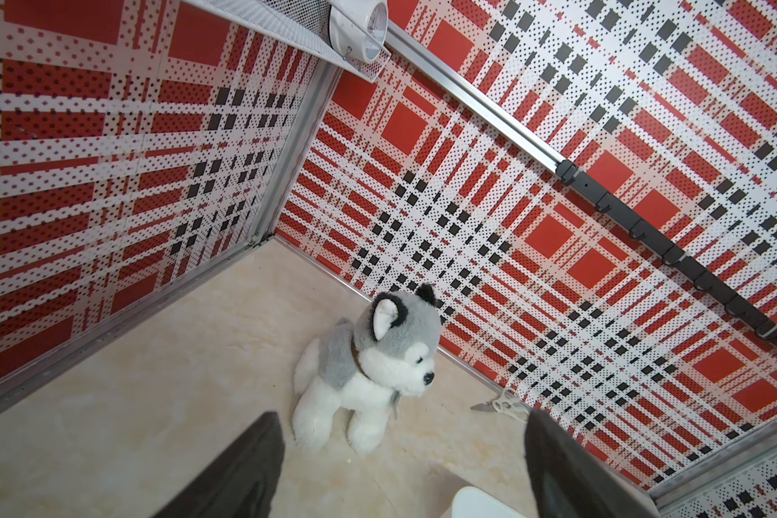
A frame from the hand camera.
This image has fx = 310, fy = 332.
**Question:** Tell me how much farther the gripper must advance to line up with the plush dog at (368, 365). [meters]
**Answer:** 0.204 m

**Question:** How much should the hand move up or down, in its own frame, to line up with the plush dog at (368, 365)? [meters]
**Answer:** down by 0.185 m

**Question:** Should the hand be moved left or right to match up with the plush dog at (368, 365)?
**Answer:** left

